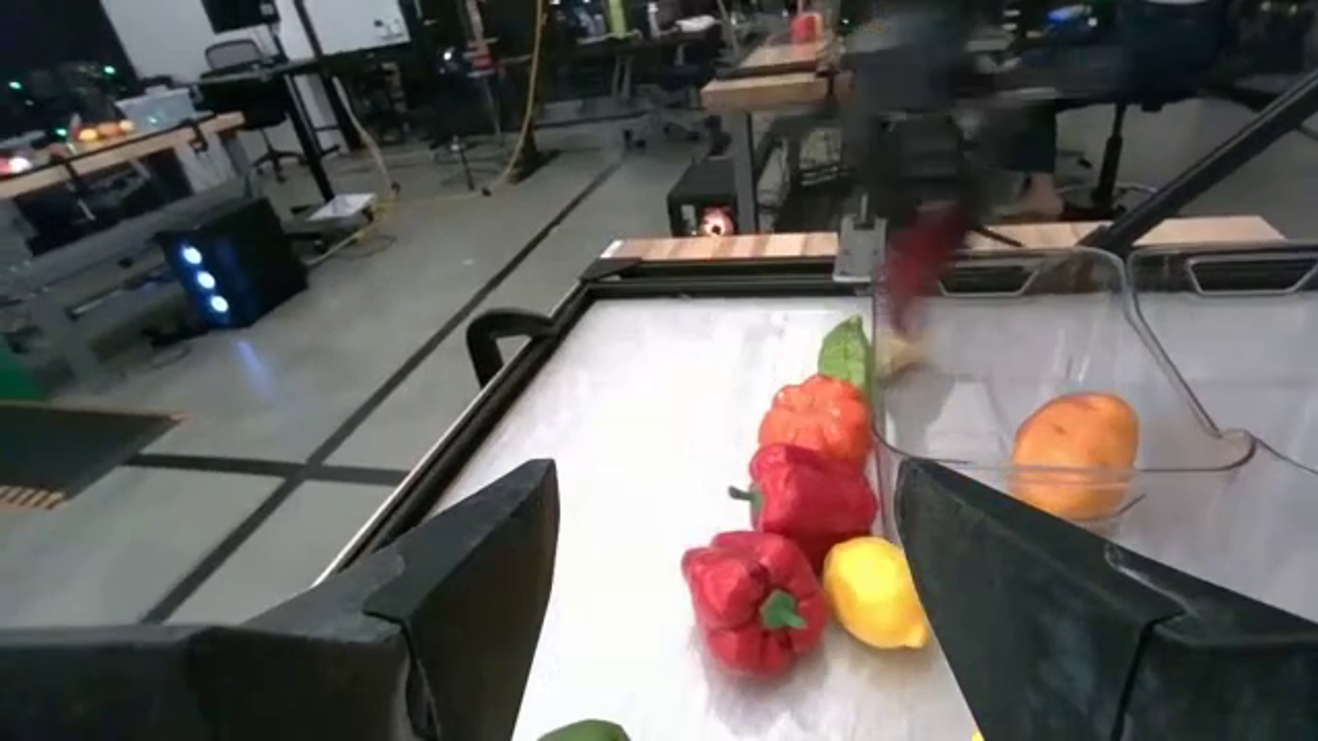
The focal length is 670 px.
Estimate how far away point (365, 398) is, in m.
2.350
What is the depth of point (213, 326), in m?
3.120
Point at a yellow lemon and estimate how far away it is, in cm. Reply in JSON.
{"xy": [868, 569], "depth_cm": 34.9}
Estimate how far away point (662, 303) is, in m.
0.752
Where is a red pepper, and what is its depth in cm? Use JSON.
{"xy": [756, 597], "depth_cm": 33.4}
